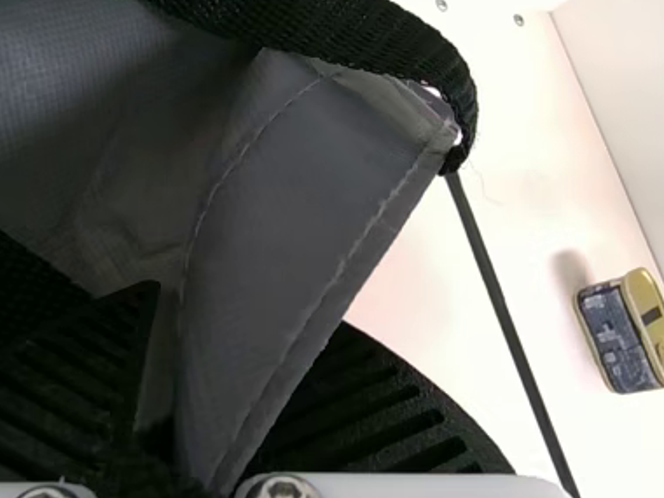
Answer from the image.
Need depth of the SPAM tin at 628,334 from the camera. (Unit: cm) 64.3
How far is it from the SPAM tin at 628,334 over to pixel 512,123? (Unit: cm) 21.6
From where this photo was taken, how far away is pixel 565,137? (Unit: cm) 71.5
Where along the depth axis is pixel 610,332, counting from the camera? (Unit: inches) 25.0
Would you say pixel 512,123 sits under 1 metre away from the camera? Yes.
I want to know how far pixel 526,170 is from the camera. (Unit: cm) 63.7
